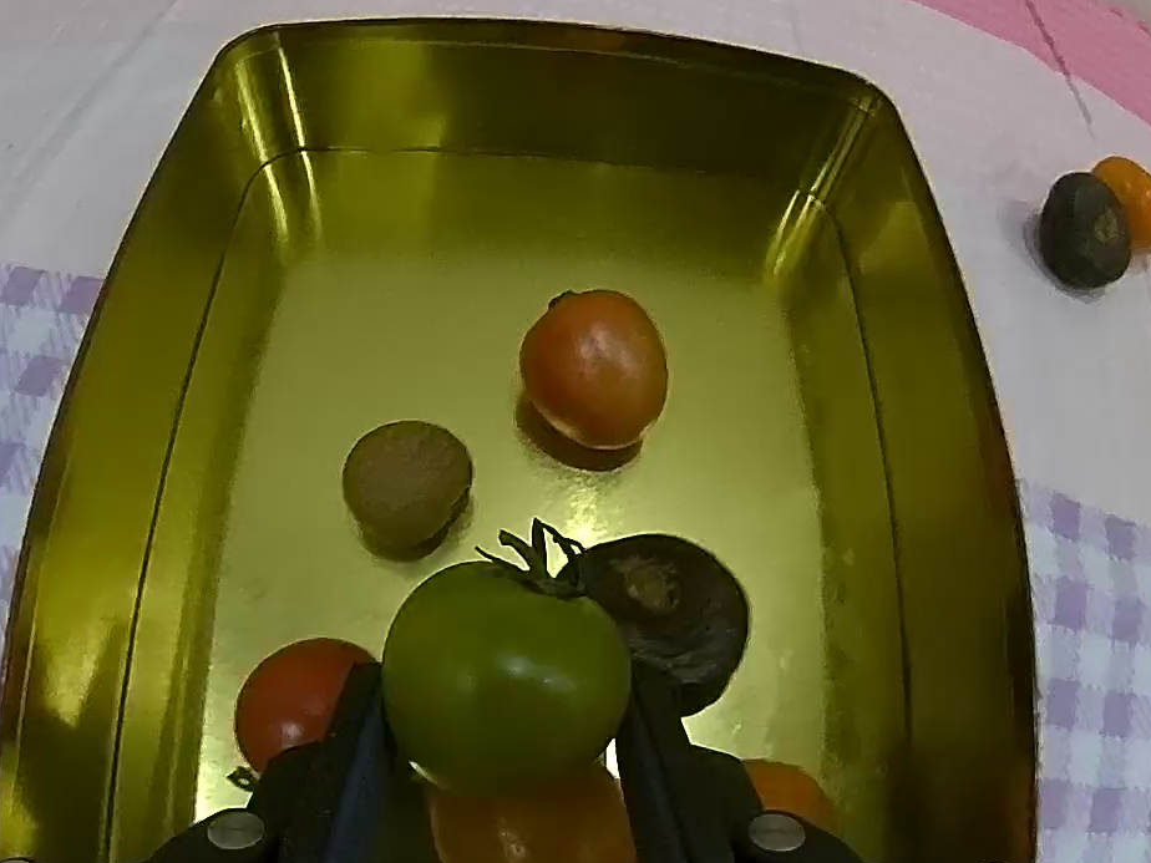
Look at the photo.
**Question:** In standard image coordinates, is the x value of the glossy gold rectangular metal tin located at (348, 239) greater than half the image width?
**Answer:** no

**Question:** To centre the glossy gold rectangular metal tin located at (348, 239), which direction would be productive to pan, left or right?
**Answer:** left

